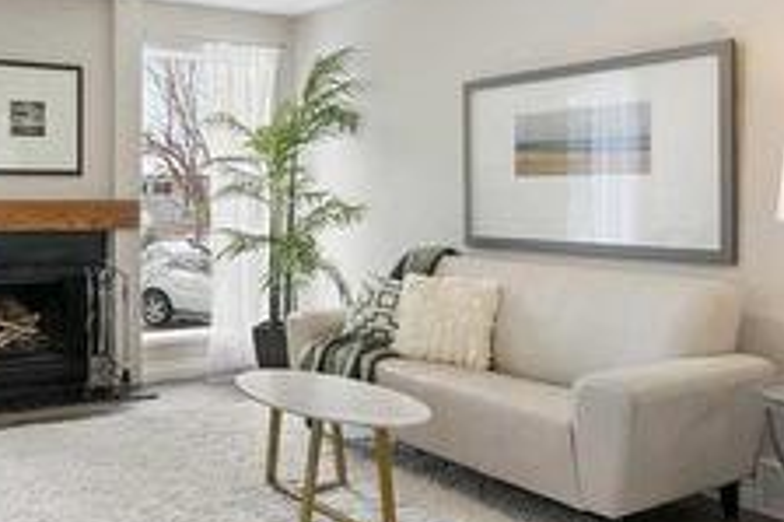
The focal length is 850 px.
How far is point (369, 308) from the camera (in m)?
4.203
